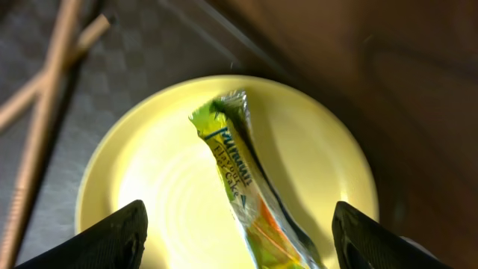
The left/right gap between the gripper fingers and the yellow plate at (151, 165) measures 57 mm to the left.
